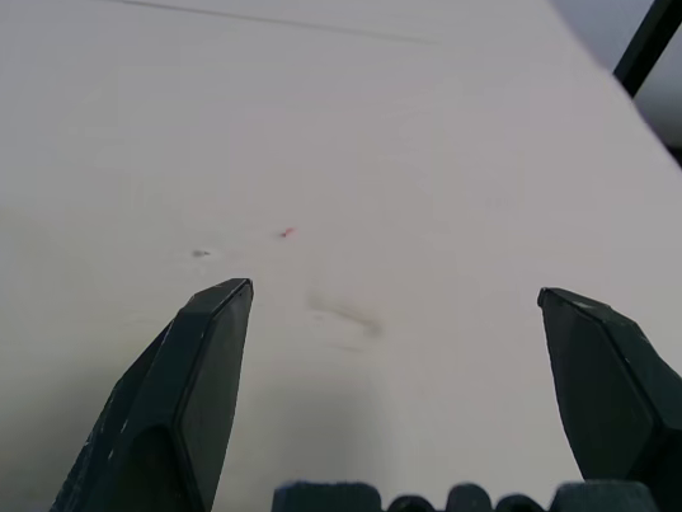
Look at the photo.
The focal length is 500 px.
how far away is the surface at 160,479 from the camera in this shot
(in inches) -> 3.1 inches
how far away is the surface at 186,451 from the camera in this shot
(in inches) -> 3.1 inches
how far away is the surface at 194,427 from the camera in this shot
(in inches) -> 3.3 inches
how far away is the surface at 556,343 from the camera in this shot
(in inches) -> 4.4 inches
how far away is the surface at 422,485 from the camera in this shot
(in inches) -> 6.3 inches
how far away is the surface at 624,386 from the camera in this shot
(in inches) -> 3.3 inches
